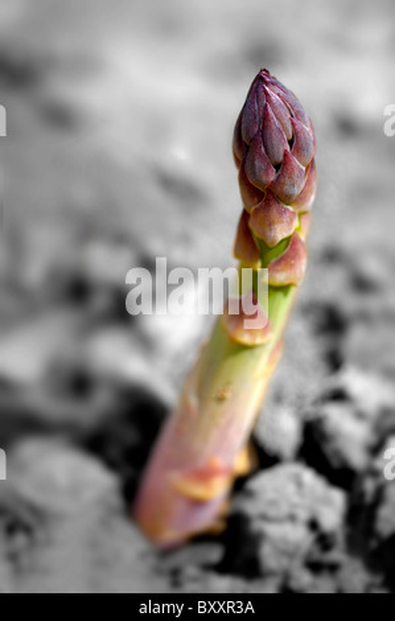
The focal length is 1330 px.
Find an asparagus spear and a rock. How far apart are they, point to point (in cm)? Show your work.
Asparagus spear: at (238, 348), depth: about 24.8 cm
Rock: at (291, 521), depth: about 25.9 cm
Gap across the image: about 3.6 cm
Depth gap = 25.9 - 24.8 = 1.1 cm
Distance = sqrt(gap across the image^2 + depth gap^2) = sqrt(3.6^2 + 1.1^2) = 3.8 cm
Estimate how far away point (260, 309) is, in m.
0.244
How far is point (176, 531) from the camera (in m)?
0.272
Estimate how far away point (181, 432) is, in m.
0.265
